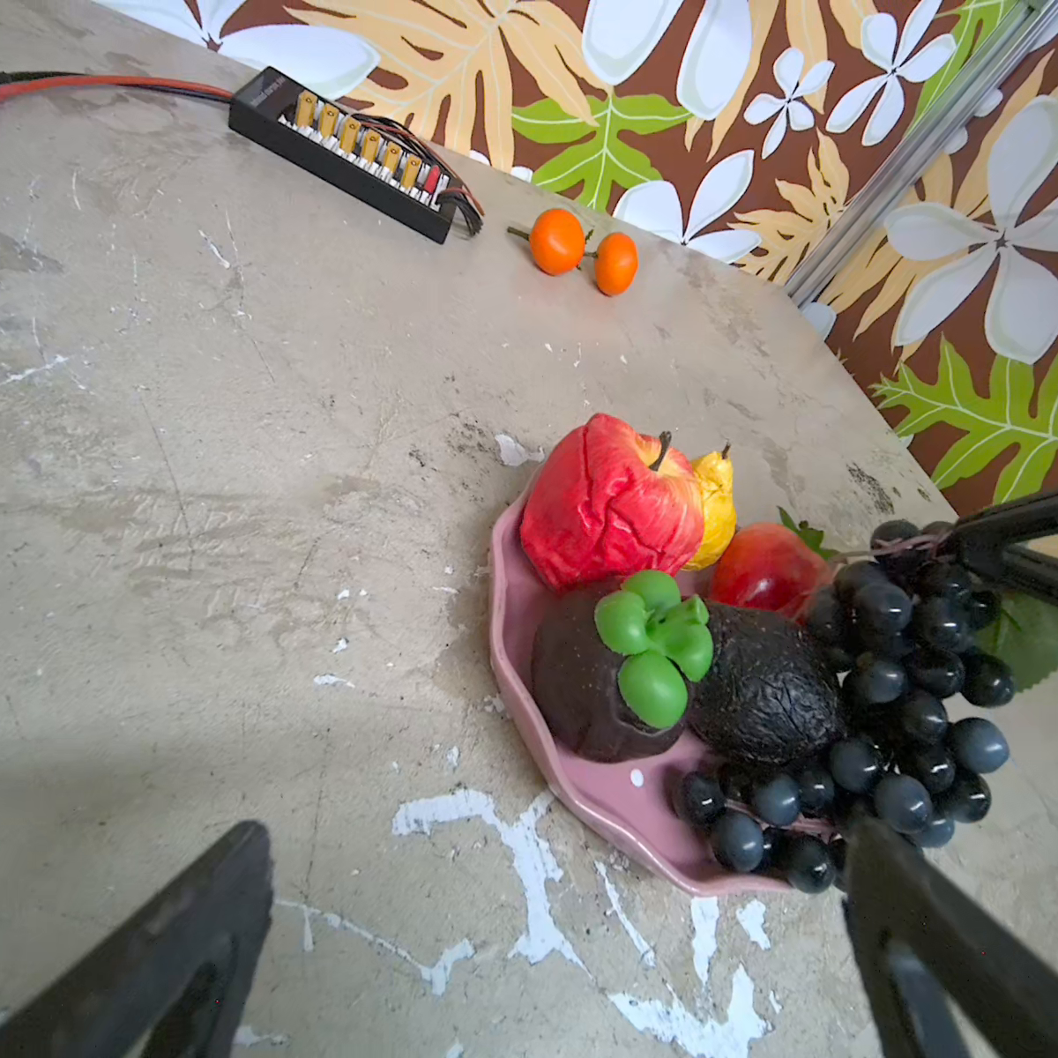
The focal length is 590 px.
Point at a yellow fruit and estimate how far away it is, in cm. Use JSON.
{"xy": [713, 465], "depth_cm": 27.7}
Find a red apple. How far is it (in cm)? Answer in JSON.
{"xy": [613, 516], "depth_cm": 22.4}
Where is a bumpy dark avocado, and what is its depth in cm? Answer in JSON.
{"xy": [766, 699], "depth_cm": 22.3}
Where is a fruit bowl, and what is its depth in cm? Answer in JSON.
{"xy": [619, 795], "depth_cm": 22.1}
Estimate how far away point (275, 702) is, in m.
0.190
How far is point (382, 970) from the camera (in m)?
0.165
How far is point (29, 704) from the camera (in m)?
0.159
